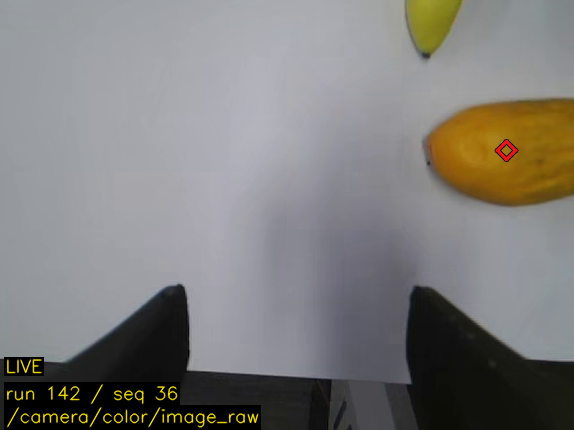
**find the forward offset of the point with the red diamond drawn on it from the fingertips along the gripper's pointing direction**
Something like 12.8 cm.

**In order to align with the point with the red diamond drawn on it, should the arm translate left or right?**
The point with the red diamond drawn on it? right.

